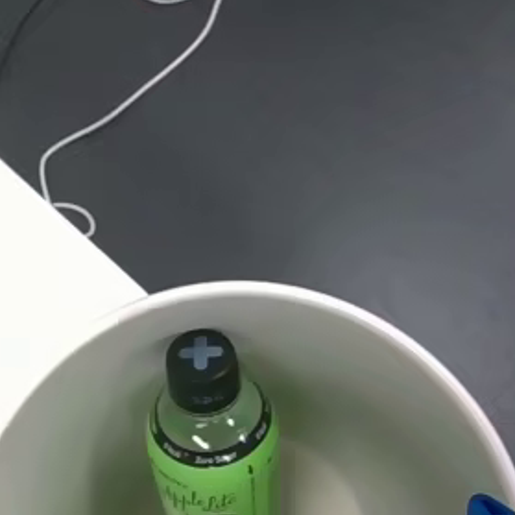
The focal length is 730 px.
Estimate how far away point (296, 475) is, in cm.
47.7
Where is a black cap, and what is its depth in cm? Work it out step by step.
Location: (198, 371)
Endpoints: (203, 329), (203, 412)
Size in pixels = 412 − 329 = 83 px
Actual size ≈ 3.5 cm
Distance = focal length × actual size ÷ size in pixels = 730 × 3.5 ÷ 83 = 30.8 cm
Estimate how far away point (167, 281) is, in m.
1.290
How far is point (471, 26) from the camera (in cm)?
140.8
